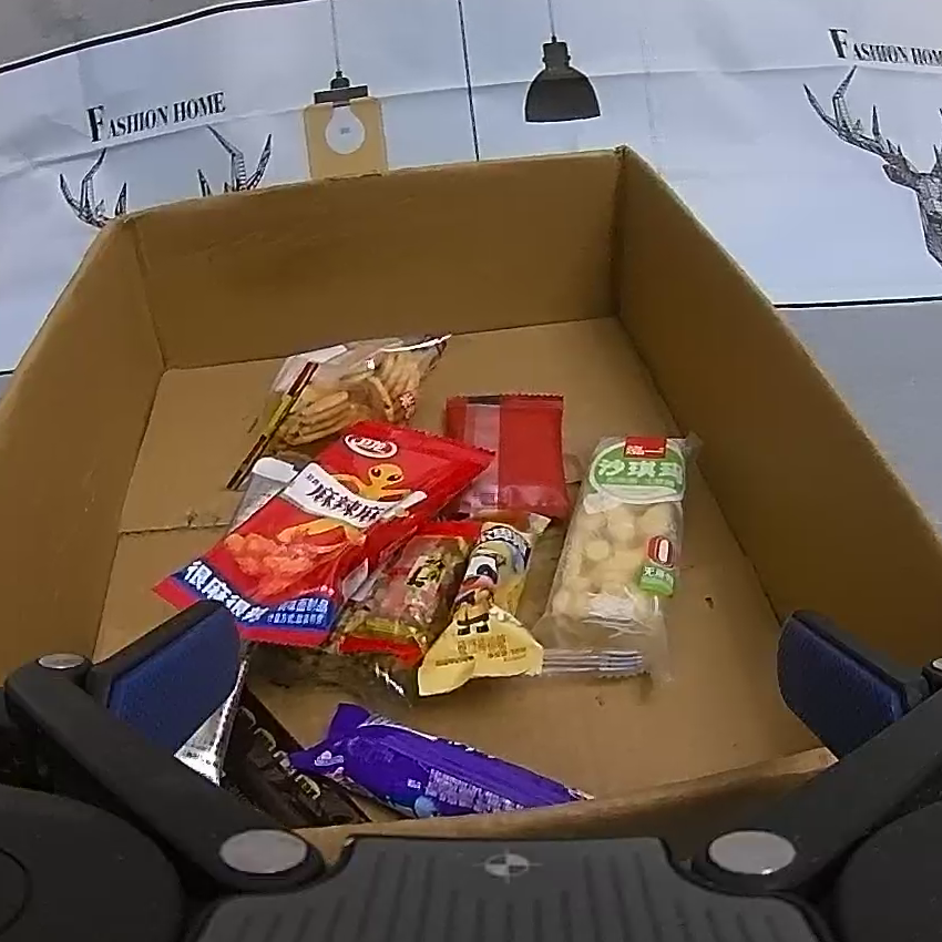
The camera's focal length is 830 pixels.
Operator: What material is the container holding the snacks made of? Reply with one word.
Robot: Cardboard
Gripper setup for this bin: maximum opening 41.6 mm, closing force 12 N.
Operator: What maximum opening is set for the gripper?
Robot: 41.6 mm
Operator: gripper aperture needed for the green-labelled nougat bar at (622, 549)?
Robot: around 3.9cm
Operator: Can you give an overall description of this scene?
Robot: A robot gripper with blue pads reaches over an open box holding an assortment of packaged snacks in red, yellow, purple, dark and clear wrappers. Behind the box is a pale printed backdrop with hanging lamps, deer antlers and the words "Fashion Home".
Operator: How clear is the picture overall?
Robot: The picture is fairly clear and evenly lit, though fine print on the packets looks a little soft.
Operator: Of the object at (352, 389) and the open cardboard box at (805, 384), which is a longer way from the camera?
Robot: the object at (352, 389)
